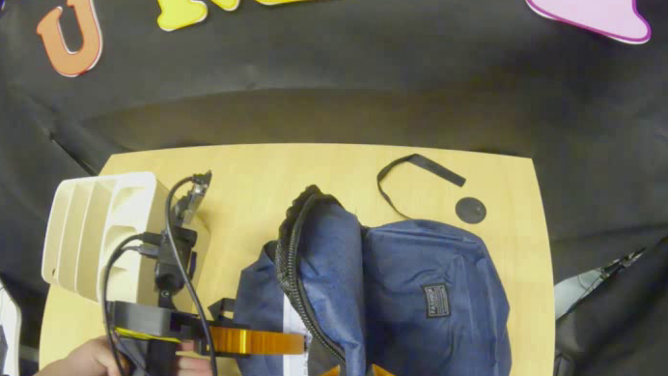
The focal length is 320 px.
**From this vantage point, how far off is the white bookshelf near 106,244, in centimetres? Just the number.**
39.2

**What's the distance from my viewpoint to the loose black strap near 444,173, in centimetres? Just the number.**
54.7

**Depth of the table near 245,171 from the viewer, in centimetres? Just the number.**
63.9

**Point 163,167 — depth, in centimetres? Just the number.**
71.3

